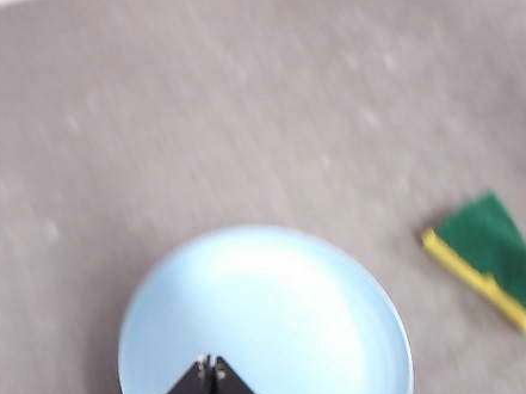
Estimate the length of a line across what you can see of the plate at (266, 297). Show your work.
True size ≈ 20.3 cm
Edges: (129, 306), (412, 374)
Size in the image = √((412 - 129)² + (374 - 306)²) = 291 px
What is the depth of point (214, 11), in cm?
63.4
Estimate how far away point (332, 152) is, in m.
0.512
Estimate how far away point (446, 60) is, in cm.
58.2
